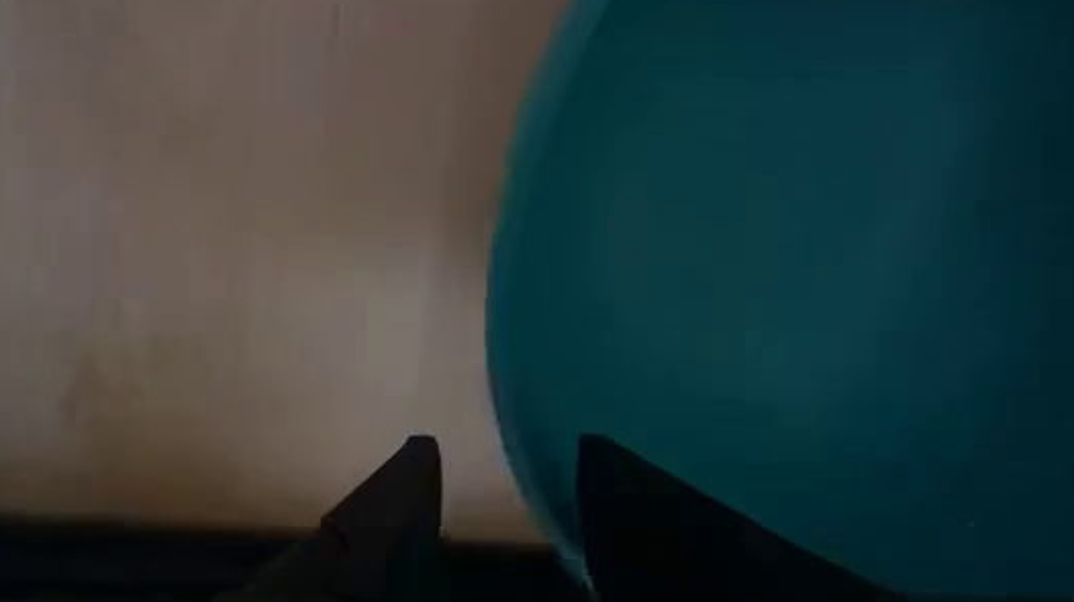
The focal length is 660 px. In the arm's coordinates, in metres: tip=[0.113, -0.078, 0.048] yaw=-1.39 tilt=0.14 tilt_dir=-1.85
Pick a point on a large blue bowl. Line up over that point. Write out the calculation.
Large blue bowl: pixel (799, 288)
Where the gripper would land: (464, 314)
Error right in the image: about 0.073 m
Error up in the image: about 0.014 m
Image right, in the arm's axes = (cos(yaw), sin(yaw)) = (cos(-1.39), sin(-1.39)) = (0.180, -0.984)
Image up, in the arm's axes = (-sin(yaw), cos(yaw)) = (0.984, 0.180)
Move = error right * image right + error up * image up = 0.073 * (0.180, -0.984) + 0.014 * (0.984, 0.180) = (0.027, -0.069) m
Target = tip + move = (0.113, -0.078) + (0.027, -0.069) = (0.140, -0.147) m
Length of the move = sqrt(0.027^2 + (-0.069)^2) = 0.074 m
Lined up already (within 0.02 m)? 0.074 >= 0.02, so no
